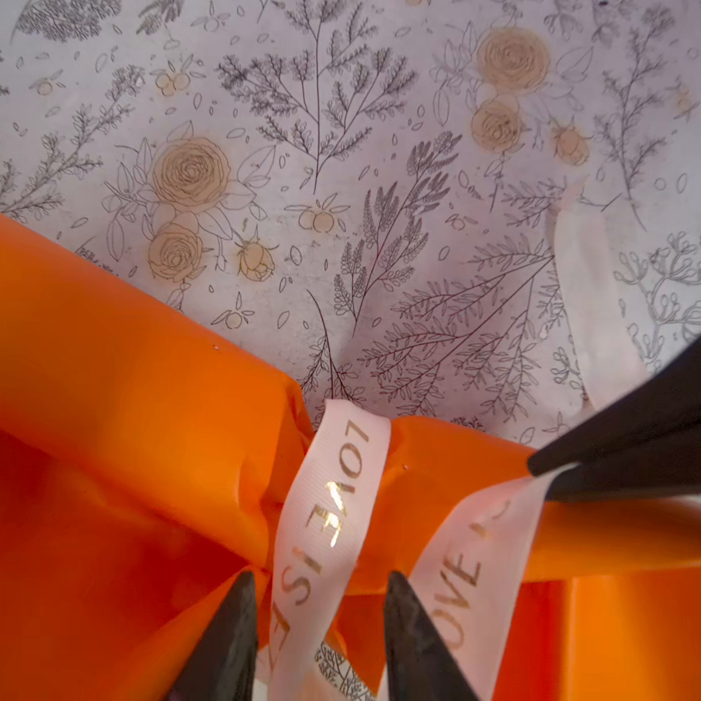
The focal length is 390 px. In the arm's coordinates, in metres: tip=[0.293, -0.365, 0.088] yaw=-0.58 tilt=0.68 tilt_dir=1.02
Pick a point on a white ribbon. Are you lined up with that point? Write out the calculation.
White ribbon: at (465, 578)
Spot straight below the gripper: (319, 583)
Offset right in the image ≈ 0.035 m
Offset up in the image ≈ 0.004 m
Image right, in the arm's axes = (cos(yaw), sin(yaw)) = (cos(-0.58), sin(-0.58)) = (0.836, -0.548)
Image up, in the arm's axes = (-sin(yaw), cos(yaw)) = (0.548, 0.836)
Move = offset right × image right + offset up × image up = 0.035 × (0.836, -0.548) + 0.004 × (0.548, 0.836) = (0.031, -0.016) m
New position = tip + move = (0.293, -0.365) + (0.031, -0.016) = (0.324, -0.381) m
Distance to move = √(0.031² + (-0.016)²) = 0.035 m
Lined up (within 0.02 m)? 0.035 ≥ 0.02, so no
